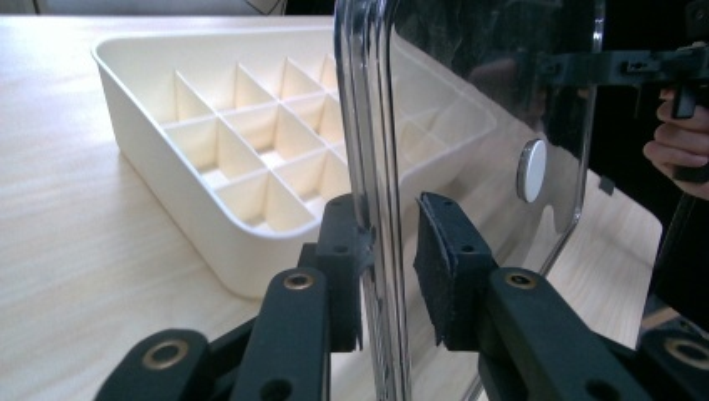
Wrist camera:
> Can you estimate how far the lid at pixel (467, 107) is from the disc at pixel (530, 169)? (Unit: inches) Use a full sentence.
Measured point to point, the disc at pixel (530, 169) and the lid at pixel (467, 107) are 4 inches apart.
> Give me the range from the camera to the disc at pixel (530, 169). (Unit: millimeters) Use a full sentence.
Along the camera's viewing axis, the disc at pixel (530, 169) is 253 millimeters out.
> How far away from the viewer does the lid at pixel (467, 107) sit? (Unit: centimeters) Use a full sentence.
The estimated depth of the lid at pixel (467, 107) from the camera is 18 centimeters.
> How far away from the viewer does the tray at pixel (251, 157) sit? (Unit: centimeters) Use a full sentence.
The depth of the tray at pixel (251, 157) is 26 centimeters.
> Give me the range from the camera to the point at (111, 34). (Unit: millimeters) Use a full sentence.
The camera is separated from the point at (111, 34) by 378 millimeters.
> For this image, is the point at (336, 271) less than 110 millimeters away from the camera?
yes
